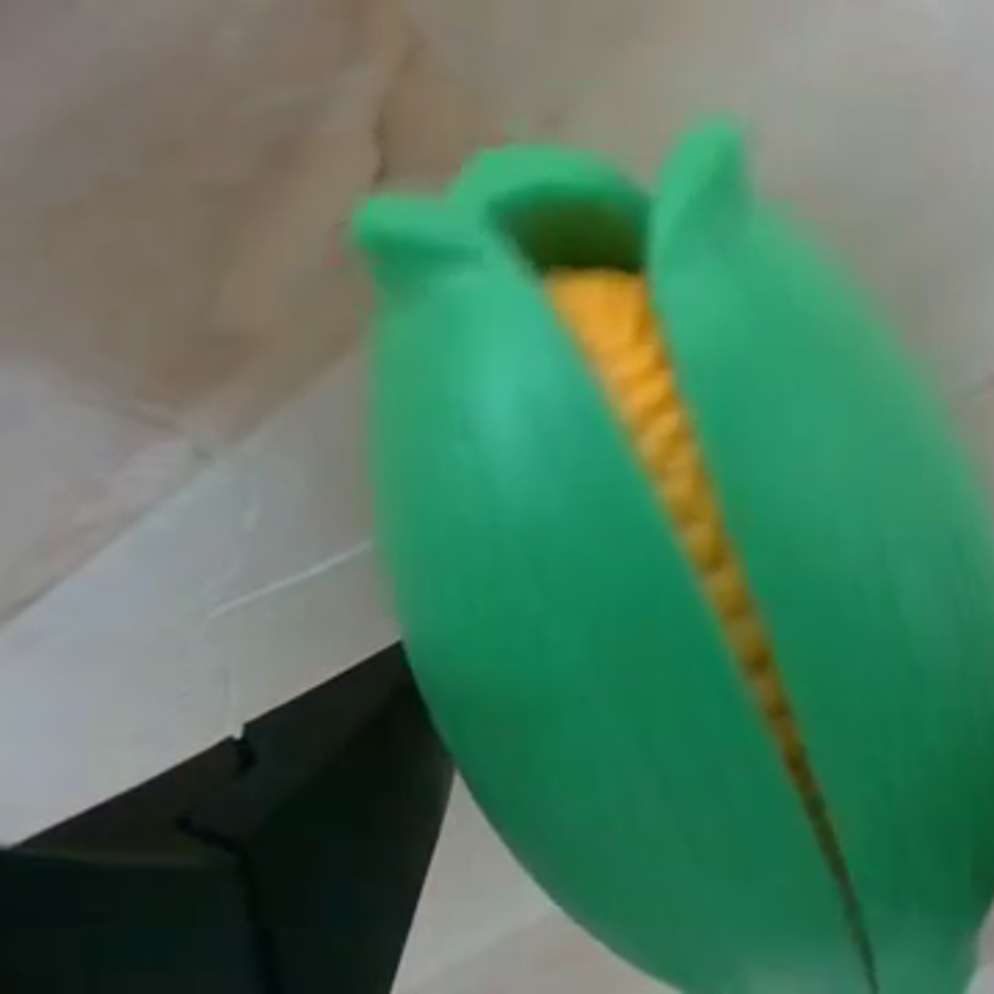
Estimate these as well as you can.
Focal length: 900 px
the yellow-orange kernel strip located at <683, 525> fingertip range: 40 millimetres
